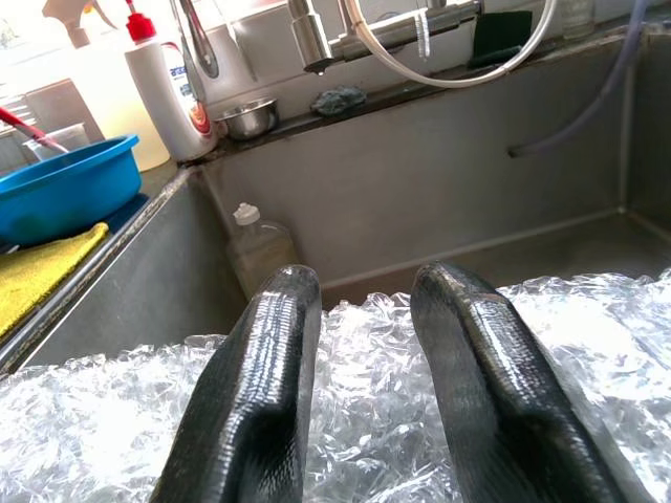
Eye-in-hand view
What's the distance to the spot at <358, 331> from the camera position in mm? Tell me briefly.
Its depth is about 120 mm.
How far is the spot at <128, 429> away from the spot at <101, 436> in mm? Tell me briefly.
Best guess: 7 mm.
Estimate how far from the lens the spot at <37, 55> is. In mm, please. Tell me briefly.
Maybe 519 mm.
